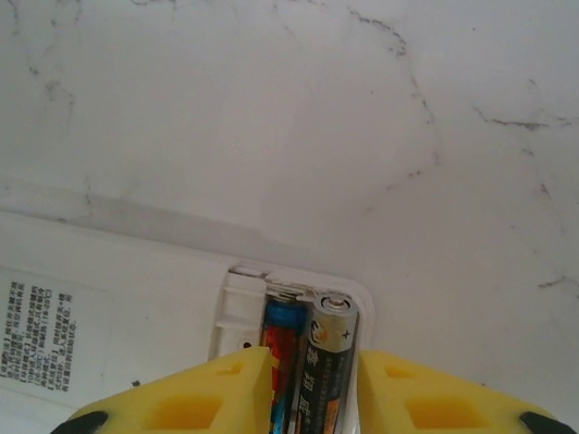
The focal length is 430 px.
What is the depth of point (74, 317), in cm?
10.8
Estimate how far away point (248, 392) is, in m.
0.070
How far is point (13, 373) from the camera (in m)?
0.111
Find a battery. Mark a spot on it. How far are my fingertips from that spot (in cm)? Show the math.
Where the fingertips would meet: pixel (314, 370), depth ~ 9.3 cm
Battery: pixel (335, 310), depth ~ 9.8 cm
Forward = object depth - fingertip depth = 9.8 - 9.3 = 0.5 cm
Right of the fingertips ~ 0.5 cm
Down from the fingertips ~ -1.2 cm
Total distance = sqrt(forward**2 + right**2 + down**2) = sqrt(0.5**2 + 0.5**2 + (-1.2)**2) = 1.4 cm
